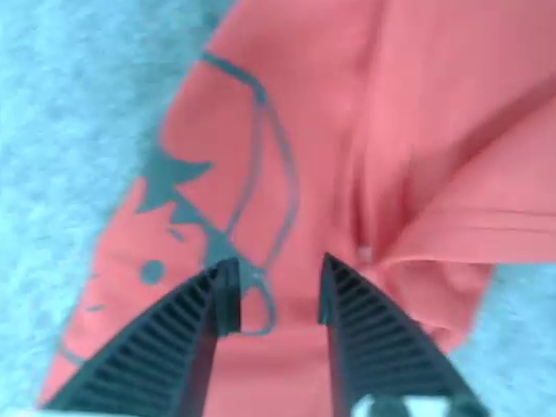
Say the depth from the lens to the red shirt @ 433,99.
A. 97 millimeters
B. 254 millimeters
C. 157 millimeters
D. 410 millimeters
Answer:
C
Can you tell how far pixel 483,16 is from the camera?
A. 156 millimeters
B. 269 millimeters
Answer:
A
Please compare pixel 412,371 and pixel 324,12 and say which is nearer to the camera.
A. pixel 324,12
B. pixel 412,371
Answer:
B
